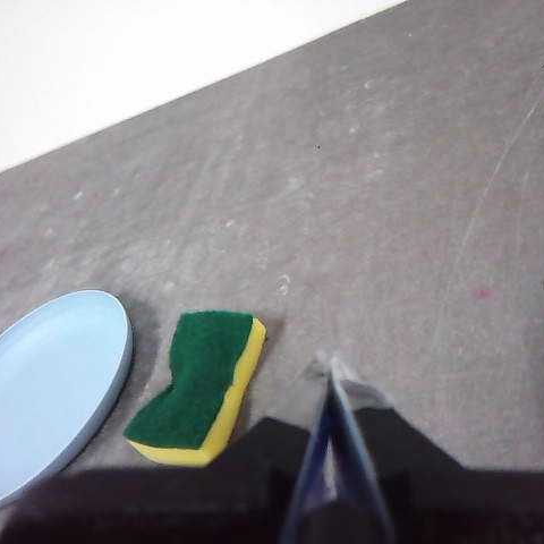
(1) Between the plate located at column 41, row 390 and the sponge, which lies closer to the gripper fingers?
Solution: sponge
